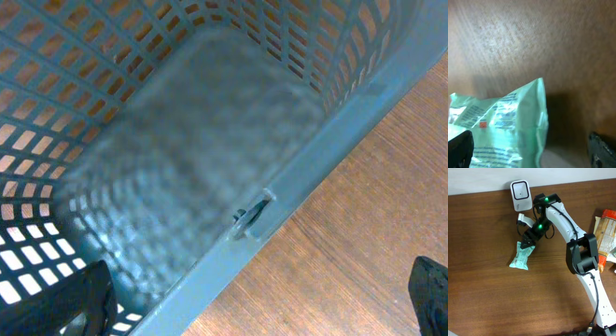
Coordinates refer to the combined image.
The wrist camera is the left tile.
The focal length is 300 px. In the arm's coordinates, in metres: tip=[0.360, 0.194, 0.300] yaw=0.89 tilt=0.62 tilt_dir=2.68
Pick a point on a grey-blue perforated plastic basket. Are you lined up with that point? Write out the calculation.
Grey-blue perforated plastic basket: at (338, 121)
Going straight down, the gripper lands at: (298, 229)
Gap right in the picture ≈ 0.029 m
Gap up in the picture ≈ 0.061 m
Picture right, in the arm's axes = (cos(yaw), sin(yaw)) = (cos(0.89), sin(0.89)) = (0.629, 0.777)
Picture up, in the arm's axes = (-sin(yaw), cos(yaw)) = (-0.777, 0.629)
Move = gap right · picture right + gap up · picture up = 0.029 · (0.629, 0.777) + 0.061 · (-0.777, 0.629) = (-0.029, 0.061) m
Goal = tip + move = (0.360, 0.194) + (-0.029, 0.061) = (0.331, 0.255) m
Length of the move = √((-0.029)² + 0.061²) = 0.068 m
Lined up (within 0.02 m)? 0.068 ≥ 0.02, so no
